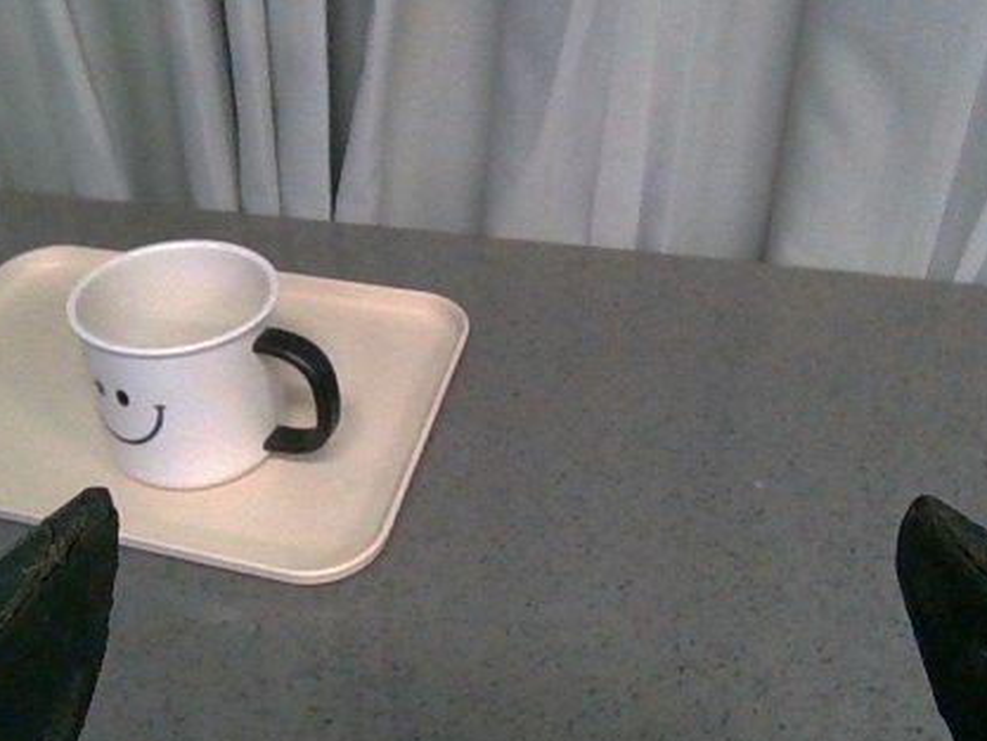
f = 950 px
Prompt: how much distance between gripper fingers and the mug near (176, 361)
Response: ~0.304 m

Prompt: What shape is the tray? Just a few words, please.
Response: Rectangular with rounded corners

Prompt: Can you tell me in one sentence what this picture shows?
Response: A white mug with a smiley face and a black handle sits on a cream tray on a speckled grey surface, with pale curtains behind and dark gripper fingers at the lower edges.

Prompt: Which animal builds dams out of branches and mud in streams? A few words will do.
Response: The beaver

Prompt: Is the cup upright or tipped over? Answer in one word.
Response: Upright

